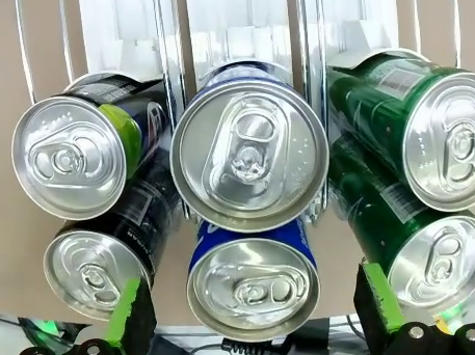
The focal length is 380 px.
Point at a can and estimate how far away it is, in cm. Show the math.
Location: (252, 284)
Edges: (187, 282), (318, 279)
Apparent span = sqrt((318 - 187)^2 + (282 - 279)^2) = 131 px
Real span ≈ 5.0 cm
Distance from the camera = focal length * real span / apparent span = 380 * 5.0 / 131 = 14.5 cm
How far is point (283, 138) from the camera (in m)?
0.117
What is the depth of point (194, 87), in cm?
24.6
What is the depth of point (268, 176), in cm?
12.1
